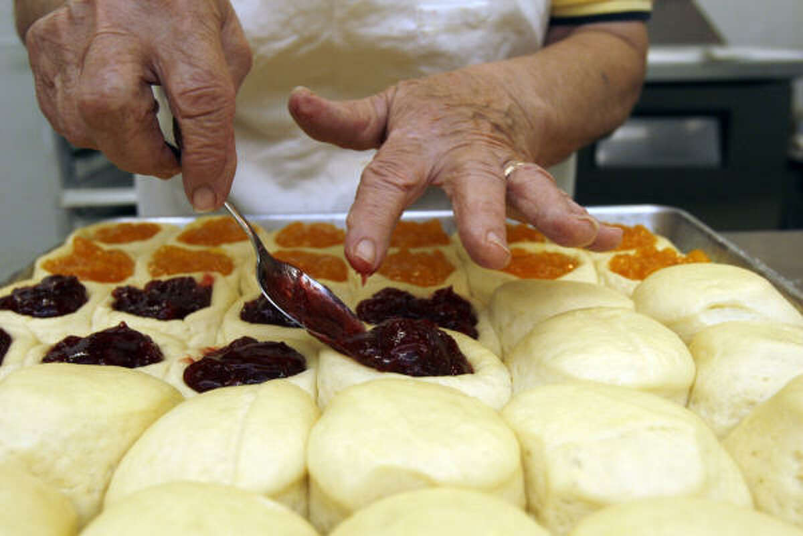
If you measured the pale dough ball @ <227, 444> with a tape, what would you get along its longest side (m)? Round it.
0.07 m
Say the depth of the pale dough ball @ <227, 444>. [m] Round it.
0.36 m
